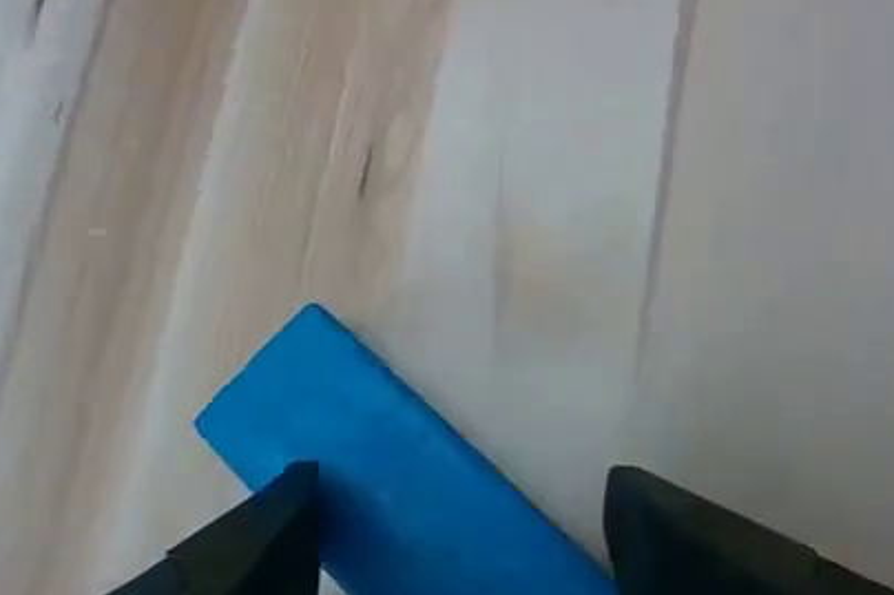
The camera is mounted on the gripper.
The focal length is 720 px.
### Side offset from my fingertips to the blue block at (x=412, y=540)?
left: 0.8 cm

